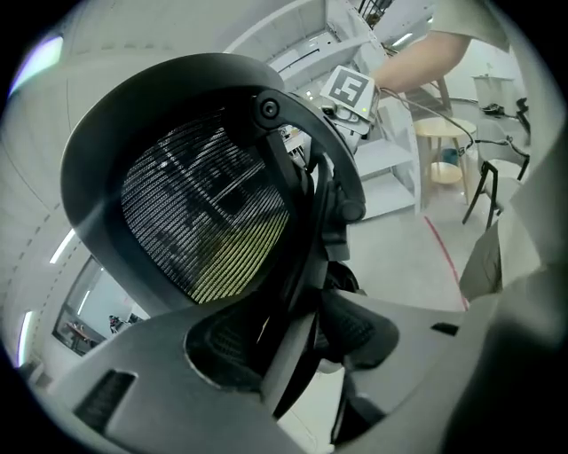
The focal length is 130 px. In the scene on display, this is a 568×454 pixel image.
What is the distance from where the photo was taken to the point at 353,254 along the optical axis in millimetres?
1209

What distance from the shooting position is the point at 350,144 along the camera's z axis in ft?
0.694
